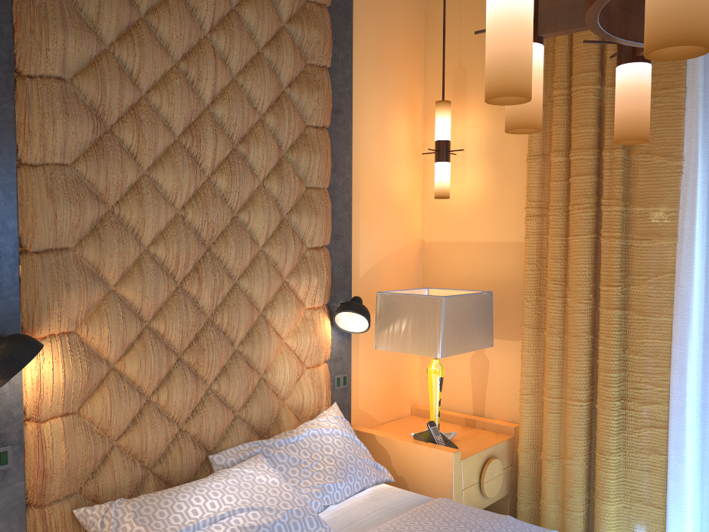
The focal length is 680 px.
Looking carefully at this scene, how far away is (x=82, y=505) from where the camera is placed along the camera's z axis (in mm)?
2454

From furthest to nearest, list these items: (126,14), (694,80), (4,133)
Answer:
(694,80) > (126,14) > (4,133)

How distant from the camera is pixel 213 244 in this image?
288cm

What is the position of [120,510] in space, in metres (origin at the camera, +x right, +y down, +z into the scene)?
(-0.83, 0.87, 2.41)

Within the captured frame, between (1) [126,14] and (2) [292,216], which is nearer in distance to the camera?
(1) [126,14]

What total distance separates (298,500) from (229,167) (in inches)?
55.1

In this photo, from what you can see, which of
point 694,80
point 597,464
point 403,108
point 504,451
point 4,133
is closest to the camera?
point 4,133

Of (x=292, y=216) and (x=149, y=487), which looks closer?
(x=149, y=487)

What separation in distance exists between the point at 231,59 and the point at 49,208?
1034mm

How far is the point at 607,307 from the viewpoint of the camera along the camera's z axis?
10.5 feet

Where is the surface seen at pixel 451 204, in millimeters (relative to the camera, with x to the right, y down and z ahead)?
(571, -361, 3994)

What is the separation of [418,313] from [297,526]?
1.21 m

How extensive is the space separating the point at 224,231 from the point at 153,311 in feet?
1.58

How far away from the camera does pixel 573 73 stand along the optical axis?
3280 millimetres

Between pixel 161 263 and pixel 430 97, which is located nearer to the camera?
pixel 161 263

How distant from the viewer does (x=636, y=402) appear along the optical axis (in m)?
3.17

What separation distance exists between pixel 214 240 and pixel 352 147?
1.08 m

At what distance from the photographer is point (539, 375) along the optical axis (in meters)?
3.49

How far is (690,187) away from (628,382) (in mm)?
939

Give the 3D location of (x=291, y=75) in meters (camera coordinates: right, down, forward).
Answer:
(-0.29, -0.88, 3.17)

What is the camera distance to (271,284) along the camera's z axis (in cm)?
309

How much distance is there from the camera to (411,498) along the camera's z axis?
3.04 meters

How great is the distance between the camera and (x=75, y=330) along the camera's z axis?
2438 mm
